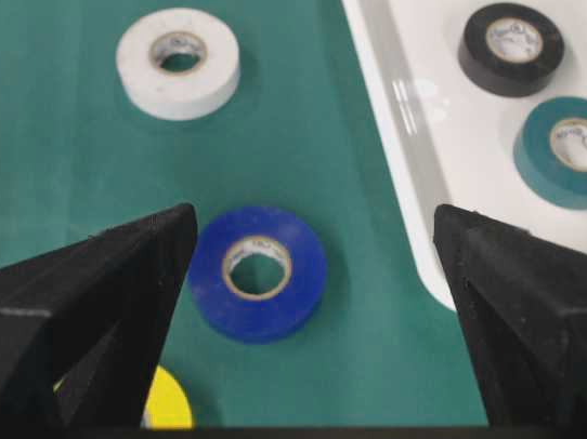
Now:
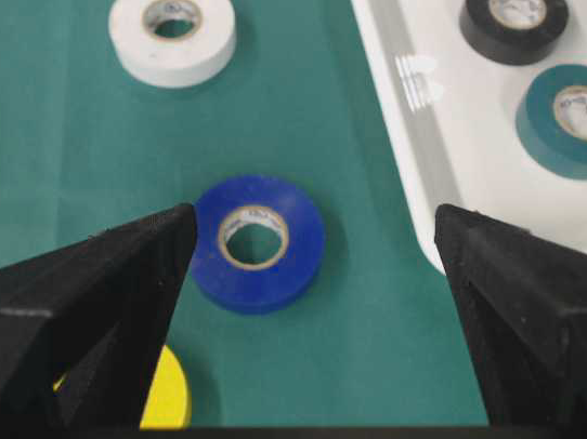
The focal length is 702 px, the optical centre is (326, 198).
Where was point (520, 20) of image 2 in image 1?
[517, 53]
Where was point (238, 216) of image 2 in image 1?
[242, 247]
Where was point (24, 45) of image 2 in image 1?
[34, 79]
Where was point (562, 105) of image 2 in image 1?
[559, 136]
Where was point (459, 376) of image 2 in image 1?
[459, 405]
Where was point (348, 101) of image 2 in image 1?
[349, 133]
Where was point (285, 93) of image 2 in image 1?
[288, 125]
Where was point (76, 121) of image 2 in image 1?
[84, 153]
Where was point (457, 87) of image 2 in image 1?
[456, 119]
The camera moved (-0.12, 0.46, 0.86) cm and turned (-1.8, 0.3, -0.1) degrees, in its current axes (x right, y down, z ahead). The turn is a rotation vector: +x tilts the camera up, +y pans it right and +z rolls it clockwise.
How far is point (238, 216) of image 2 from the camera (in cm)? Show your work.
Match in image 1: (242, 247)
Lens distortion: small
Corrected for the turn = (242, 247) rotated by (1.8, -0.3, 0.1) degrees = (238, 225)
Parallax in y = 225 − 216 = 9 px, too small to triangulate
Depth by eye ≈ 38.1 cm
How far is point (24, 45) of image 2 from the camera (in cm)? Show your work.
Match in image 1: (34, 79)
Lens distortion: small
Corrected for the turn = (34, 79) rotated by (1.8, -0.3, 0.1) degrees = (28, 55)
Parallax in y = 55 − 45 = 10 px
Pixels from centre = 55 − 198 = -143 px
Depth = (focal length × move down − pixels from centre × move ahead) / parallax = (702 × 0.46 − (-143) × 0.86) / 10 = (322.92 − (-122.98)) / 10 = 445.9 / 10 = 44.6 cm
